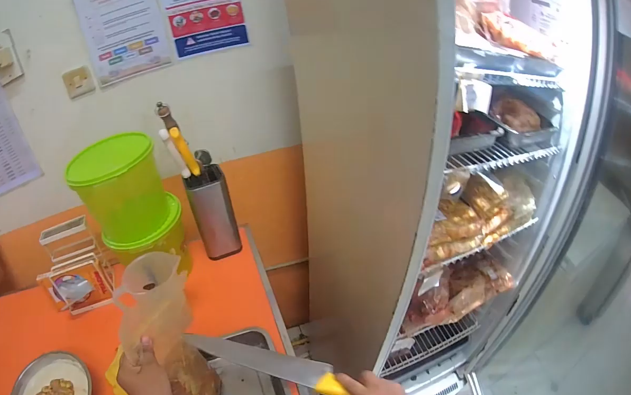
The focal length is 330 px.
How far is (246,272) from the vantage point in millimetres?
815

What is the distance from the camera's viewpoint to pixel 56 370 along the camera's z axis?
1.492 ft

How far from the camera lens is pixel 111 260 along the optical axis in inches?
29.35

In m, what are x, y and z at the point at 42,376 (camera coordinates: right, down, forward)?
(-0.566, 0.378, 0.430)

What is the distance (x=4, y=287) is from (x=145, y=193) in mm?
816

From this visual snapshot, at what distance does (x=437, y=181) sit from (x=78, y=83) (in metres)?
0.863

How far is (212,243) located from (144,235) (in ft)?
0.644

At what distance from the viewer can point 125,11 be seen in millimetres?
641

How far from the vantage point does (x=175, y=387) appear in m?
0.405

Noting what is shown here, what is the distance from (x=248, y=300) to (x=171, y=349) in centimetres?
33.0

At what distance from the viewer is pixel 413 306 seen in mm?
730

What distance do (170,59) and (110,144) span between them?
313mm

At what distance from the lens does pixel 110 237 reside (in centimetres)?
63.0

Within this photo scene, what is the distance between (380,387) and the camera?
40.5 cm

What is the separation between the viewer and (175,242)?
2.324 ft

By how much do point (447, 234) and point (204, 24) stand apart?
76.5cm

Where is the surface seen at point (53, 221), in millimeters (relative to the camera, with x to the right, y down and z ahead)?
(-857, 53, 823)

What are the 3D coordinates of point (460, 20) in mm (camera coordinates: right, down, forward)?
(267, -301, 458)
